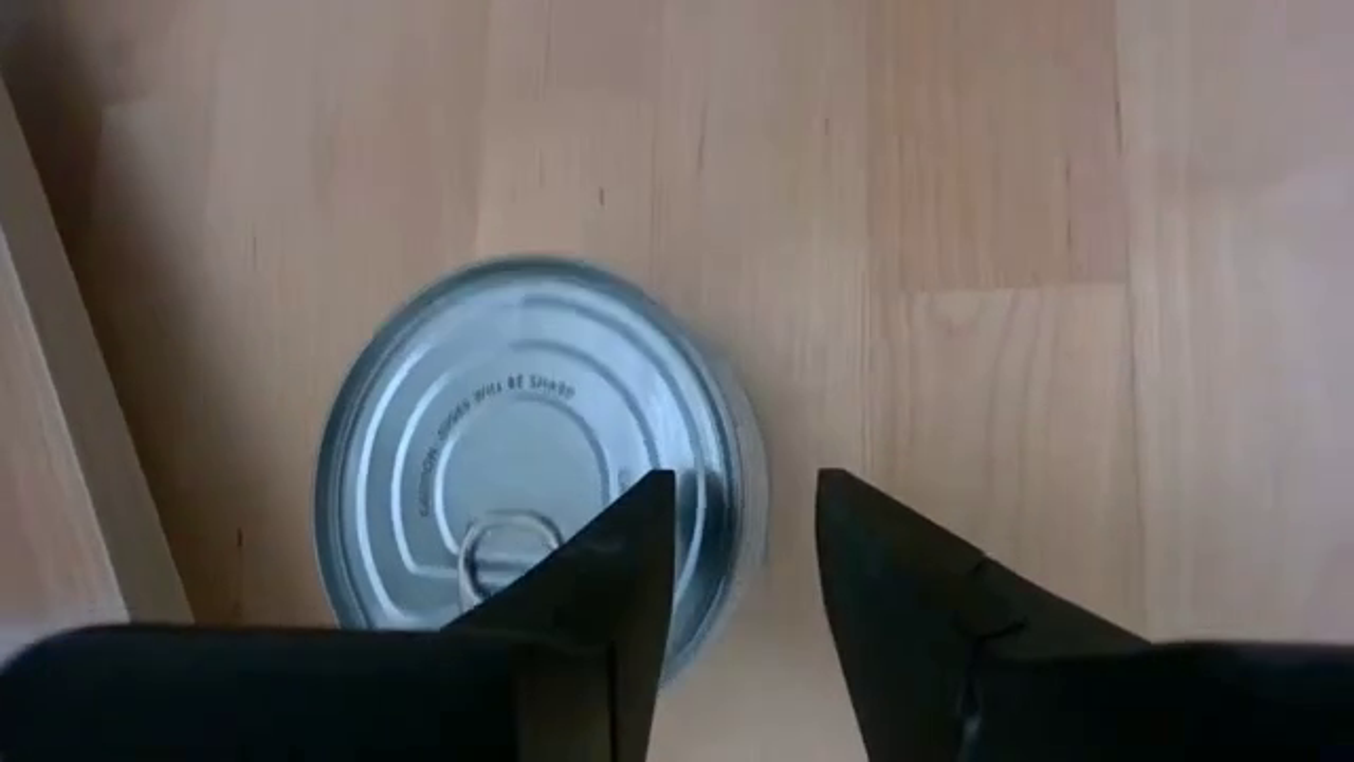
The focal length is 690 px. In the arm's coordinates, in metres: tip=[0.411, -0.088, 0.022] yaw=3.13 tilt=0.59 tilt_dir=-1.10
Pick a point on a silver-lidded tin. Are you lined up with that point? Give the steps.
Silver-lidded tin: at (534, 388)
Where the gripper would land: (754, 508)
Offset right in the image ≈ -0.037 m
Offset up in the image ≈ 0.021 m
Image right, in the arm's axes = (cos(yaw), sin(yaw)) = (cos(3.13), sin(3.13)) = (-1.000, 0.012)
Image up, in the arm's axes = (-sin(yaw), cos(yaw)) = (-0.012, -1.000)
Move = offset right × image right + offset up × image up = -0.037 × (-1.000, 0.012) + 0.021 × (-0.012, -1.000) = (0.037, -0.021) m
Target = tip + move = (0.411, -0.088) + (0.037, -0.021) = (0.448, -0.109) m
Length of the move = √(0.037² + (-0.021)²) = 0.043 m
Lined up (within 0.02 m)? 0.043 ≥ 0.02, so no
